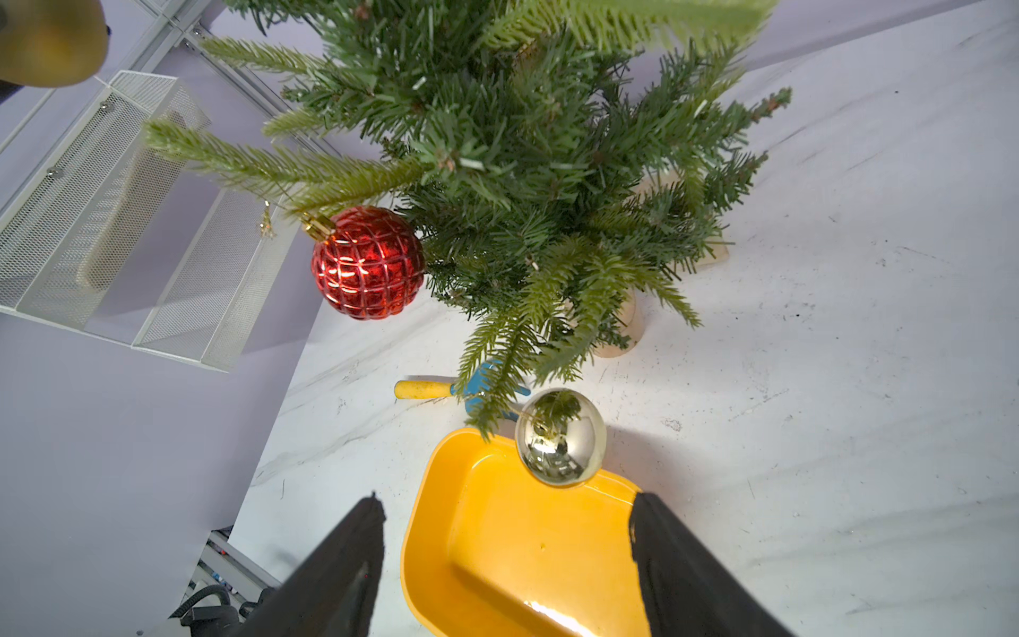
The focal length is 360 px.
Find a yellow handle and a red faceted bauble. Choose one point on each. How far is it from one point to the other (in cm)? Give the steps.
Yellow handle: pixel (419, 390), depth ≈ 51.2 cm
Red faceted bauble: pixel (369, 259), depth ≈ 17.5 cm
Offset in the image plane ≈ 14.0 cm
Depth offset = 51.2 - 17.5 = 33.7 cm
Distance = √(offset in the image plane² + depth offset²) = √(14.0² + 33.7²) = 36.5 cm
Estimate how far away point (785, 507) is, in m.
0.288
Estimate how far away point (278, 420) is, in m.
0.685
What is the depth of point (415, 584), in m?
0.360
